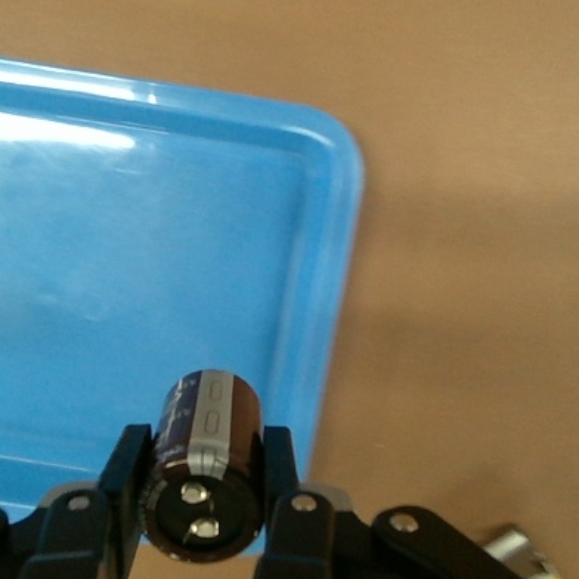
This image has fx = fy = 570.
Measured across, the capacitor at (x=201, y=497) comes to 2.6 cm.
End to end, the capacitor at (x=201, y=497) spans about 4.9 cm.
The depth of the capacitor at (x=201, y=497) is 12.9 cm.
